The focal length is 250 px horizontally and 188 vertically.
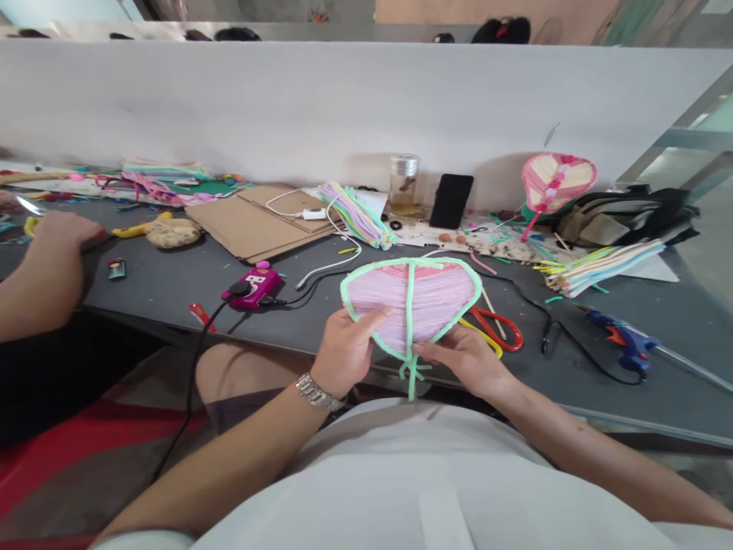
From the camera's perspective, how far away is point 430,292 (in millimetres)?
278

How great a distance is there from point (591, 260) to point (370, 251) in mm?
444

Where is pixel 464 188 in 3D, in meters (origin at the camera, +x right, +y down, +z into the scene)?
(0.239, -0.279, 0.585)

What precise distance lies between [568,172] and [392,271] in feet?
1.779

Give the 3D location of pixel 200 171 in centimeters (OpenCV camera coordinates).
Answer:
(-51.5, -43.1, 82.4)

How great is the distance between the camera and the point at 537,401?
9.40 inches

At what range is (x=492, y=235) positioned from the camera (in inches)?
23.55

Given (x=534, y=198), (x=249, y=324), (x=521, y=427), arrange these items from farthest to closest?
1. (x=534, y=198)
2. (x=249, y=324)
3. (x=521, y=427)

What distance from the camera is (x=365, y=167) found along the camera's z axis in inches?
28.04

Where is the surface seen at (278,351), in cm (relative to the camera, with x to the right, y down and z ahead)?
(-14.9, 17.5, 44.3)

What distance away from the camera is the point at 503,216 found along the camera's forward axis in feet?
2.052

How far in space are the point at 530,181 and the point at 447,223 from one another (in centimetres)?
20.8

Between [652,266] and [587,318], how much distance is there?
10.96 inches

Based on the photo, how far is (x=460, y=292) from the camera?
0.276m

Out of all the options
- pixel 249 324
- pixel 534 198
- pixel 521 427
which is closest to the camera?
pixel 521 427

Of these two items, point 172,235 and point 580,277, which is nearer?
point 580,277

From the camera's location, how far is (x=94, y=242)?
580mm

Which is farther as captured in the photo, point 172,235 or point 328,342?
point 172,235

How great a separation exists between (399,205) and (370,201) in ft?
0.272

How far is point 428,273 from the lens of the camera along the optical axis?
0.270 meters

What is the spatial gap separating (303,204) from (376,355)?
0.564 metres

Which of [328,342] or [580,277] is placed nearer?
[328,342]

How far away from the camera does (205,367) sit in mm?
431
